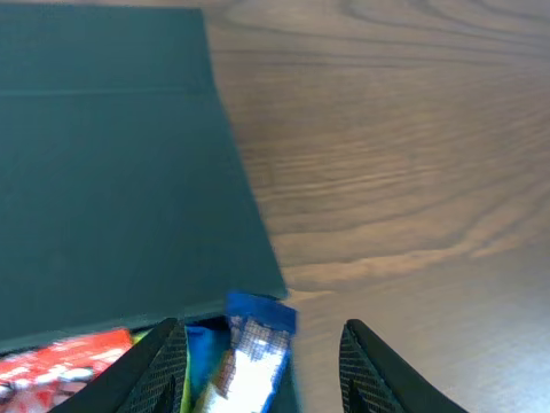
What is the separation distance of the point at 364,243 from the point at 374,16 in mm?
230

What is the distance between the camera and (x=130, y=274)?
0.18 meters

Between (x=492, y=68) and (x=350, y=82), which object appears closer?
(x=350, y=82)

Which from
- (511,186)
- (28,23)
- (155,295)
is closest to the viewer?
(155,295)

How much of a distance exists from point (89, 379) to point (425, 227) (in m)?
0.28

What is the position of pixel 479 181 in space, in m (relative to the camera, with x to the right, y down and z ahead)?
(0.196, -0.024, 0.362)

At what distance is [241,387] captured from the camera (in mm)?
168

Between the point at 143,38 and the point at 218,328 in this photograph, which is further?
the point at 143,38

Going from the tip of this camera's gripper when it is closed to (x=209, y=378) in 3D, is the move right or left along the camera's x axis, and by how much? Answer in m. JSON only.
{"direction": "left", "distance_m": 0.027}

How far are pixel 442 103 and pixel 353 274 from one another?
201mm

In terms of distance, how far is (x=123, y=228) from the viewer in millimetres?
198

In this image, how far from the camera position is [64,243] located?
0.18m

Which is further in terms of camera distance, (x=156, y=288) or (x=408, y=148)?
(x=408, y=148)

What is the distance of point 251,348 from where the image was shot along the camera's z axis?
17.1cm

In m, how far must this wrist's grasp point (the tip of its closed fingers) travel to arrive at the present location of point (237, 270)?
0.10

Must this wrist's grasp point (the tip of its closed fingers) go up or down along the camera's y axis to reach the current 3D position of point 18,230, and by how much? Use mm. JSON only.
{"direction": "up", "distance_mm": 22}

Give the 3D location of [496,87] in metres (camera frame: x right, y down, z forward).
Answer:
(0.235, -0.126, 0.401)

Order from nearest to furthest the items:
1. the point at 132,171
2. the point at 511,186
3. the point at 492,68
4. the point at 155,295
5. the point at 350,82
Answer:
the point at 155,295
the point at 132,171
the point at 350,82
the point at 511,186
the point at 492,68

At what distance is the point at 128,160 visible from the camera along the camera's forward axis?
234 millimetres

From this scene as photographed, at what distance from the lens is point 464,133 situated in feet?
1.22

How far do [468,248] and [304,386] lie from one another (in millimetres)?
192

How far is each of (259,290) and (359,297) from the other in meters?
0.13

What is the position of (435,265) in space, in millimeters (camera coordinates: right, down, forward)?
(138, 51, 324)

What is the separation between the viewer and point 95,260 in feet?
0.60

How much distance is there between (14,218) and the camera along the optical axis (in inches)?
7.38

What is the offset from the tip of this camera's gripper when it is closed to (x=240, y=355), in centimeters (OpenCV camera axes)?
(-1.1, 3.4, 7.5)

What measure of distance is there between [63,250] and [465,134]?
361mm
